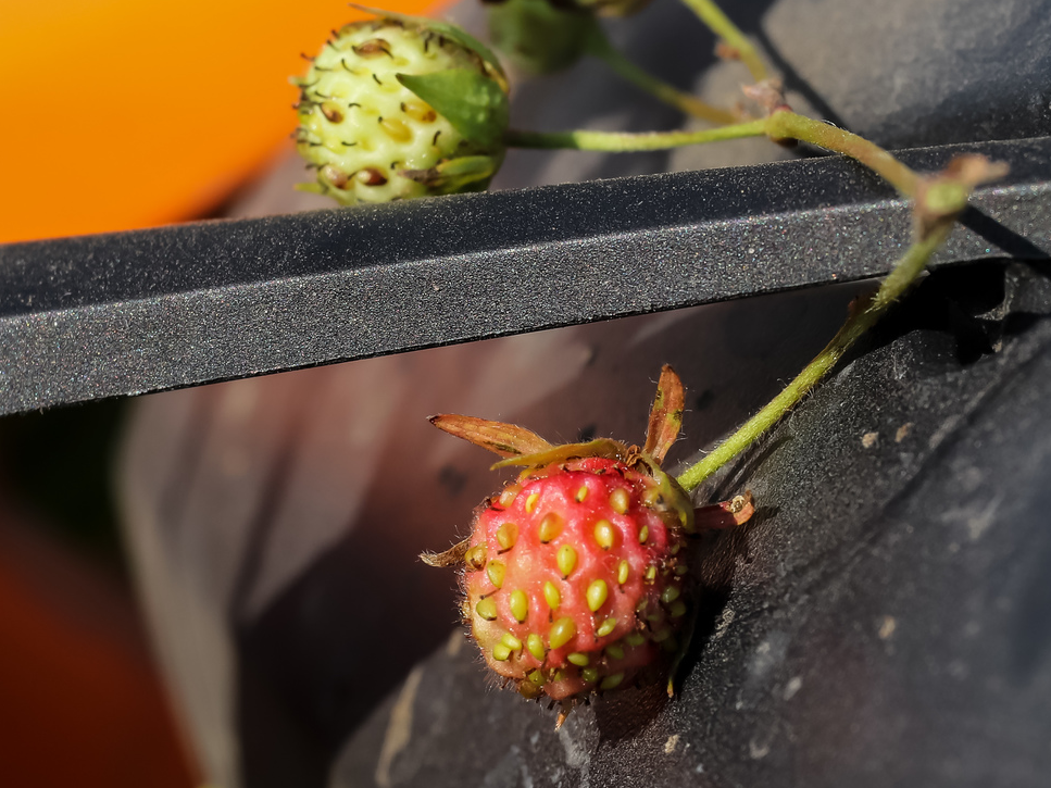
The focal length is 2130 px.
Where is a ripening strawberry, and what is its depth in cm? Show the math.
Position in the image: (580, 554)
Edges: (540, 692), (665, 367)
Size in pixels = √((665 − 540)² + (692 − 367)²) = 348 px
Physical size ≈ 1.7 cm
Distance = focal length × physical size / size in pixels = 2130 × 1.7 / 348 = 10.4 cm
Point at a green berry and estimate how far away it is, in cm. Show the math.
Position in the image: (402, 112)
Edges: (298, 123), (509, 99)
Size in pixels = √((509 − 298)² + (123 − 99)²) = 212 px
Physical size ≈ 1.1 cm
Distance = focal length × physical size / size in pixels = 2130 × 1.1 / 212 = 11.1 cm
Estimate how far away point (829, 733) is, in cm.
9.5
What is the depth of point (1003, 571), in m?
0.09
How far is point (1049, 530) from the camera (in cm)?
9.2
